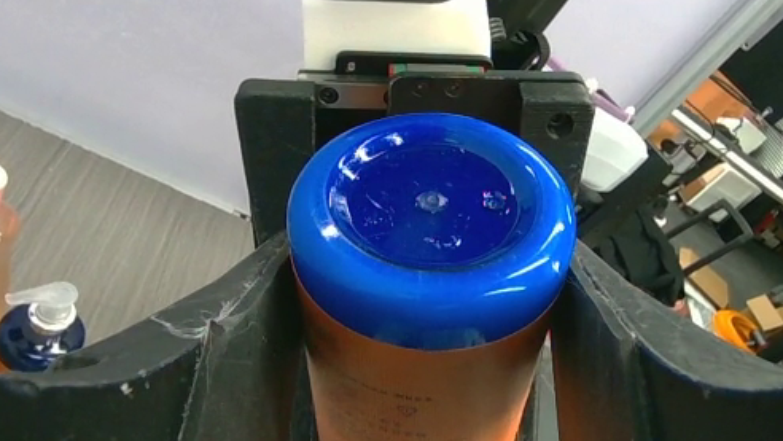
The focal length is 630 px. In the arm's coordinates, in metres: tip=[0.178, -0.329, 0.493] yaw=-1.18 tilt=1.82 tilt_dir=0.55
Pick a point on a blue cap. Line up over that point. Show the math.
Blue cap: at (433, 225)
Going straight down, the gripper lands: below the image
Error right in the image ≈ -0.012 m
Error up in the image ≈ -0.026 m (measured parallel to the ground, though from here the point appears above the landing spot)
Image right, in the arm's axes = (cos(yaw), sin(yaw)) = (cos(-1.18), sin(-1.18)) = (0.381, -0.925)
Image up, in the arm's axes = (-sin(yaw), cos(yaw)) = (0.925, 0.381)
Move = error right × image right + error up × image up = -0.012 × (0.381, -0.925) + (-0.026) × (0.925, 0.381) = (-0.029, 0.001) m
New position = tip + move = (0.178, -0.329) + (-0.029, 0.001) = (0.149, -0.328) m
Distance to move = √((-0.029)² + 0.001²) = 0.029 m
Lined up before the move (within 0.02 m)? 0.029 ≥ 0.02, so no
